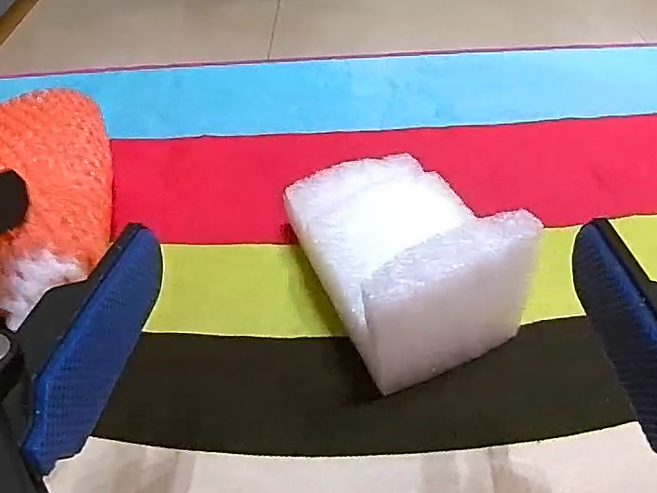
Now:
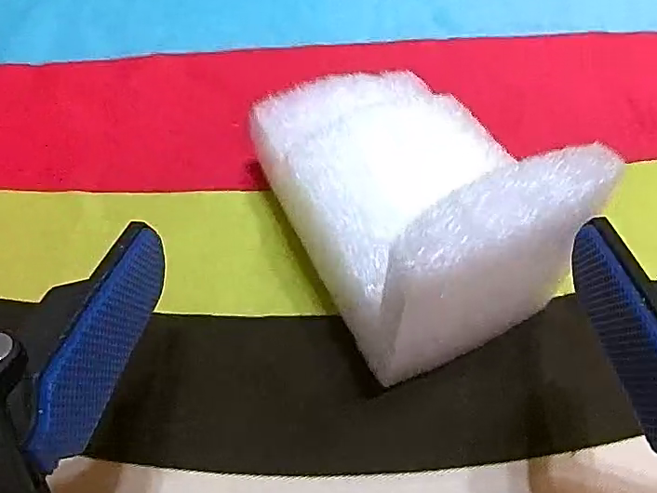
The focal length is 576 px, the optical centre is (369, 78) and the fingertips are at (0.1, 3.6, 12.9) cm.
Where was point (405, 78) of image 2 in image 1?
[403, 160]
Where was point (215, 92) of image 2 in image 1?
[254, 168]
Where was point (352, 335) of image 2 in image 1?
[358, 353]
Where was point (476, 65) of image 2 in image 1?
[467, 148]
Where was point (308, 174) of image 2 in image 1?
[326, 233]
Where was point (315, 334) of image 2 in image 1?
[324, 351]
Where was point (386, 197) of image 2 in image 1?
[386, 240]
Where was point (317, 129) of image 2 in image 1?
[335, 204]
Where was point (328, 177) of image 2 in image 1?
[341, 234]
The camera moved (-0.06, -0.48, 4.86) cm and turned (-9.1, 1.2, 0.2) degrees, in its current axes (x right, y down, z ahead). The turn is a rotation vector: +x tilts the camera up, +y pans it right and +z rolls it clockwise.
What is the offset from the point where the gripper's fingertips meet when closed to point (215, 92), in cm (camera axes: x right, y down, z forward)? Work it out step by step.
Match in image 1: (254, 168)
Lens distortion: small
Corrected for the turn = (254, 168) rotated by (9.1, -1.2, -0.2) degrees = (243, 76)
Parallax in x = 243 - 215 = 28 px
Pixels from centre = 243 - 369 = -126 px
Depth = (focal length * move right - pixels from centre * move ahead) / parallax = (576 * (-0.06) - (-126) * 4.86) / 28 = (-34.56 - (-612.36)) / 28 = 577.8 / 28 = 20.6 cm
Right of the camera = (x - centre x) * depth / focal length = (215 - 369) * 20.6 / 576 = -5.5 cm
Down from the camera = (y - centre y) * depth / focal length = (92 - 78) * 20.6 / 576 = 0.5 cm
From the fingertips = (right, down, depth) - fingertips = (-5.5, 0.5, 20.6) - (0.1, 3.6, 12.9) = (-5.6, -3.1, 7.7) cm
Would closing now pinch that exact spot? no
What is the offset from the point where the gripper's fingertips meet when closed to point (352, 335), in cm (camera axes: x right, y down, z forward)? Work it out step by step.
Match in image 1: (358, 353)
Lens distortion: too large to triangulate
Estimated depth ≈ 13.9 cm
Right of the camera ≈ -0.4 cm
Down from the camera ≈ 6.7 cm
From the fingertips = (right, down, depth) - fingertips = (-0.4, 6.7, 13.9) - (0.1, 3.6, 12.9) = (-0.5, 3.1, 1.0) cm
Would closing now pinch that exact spot? no
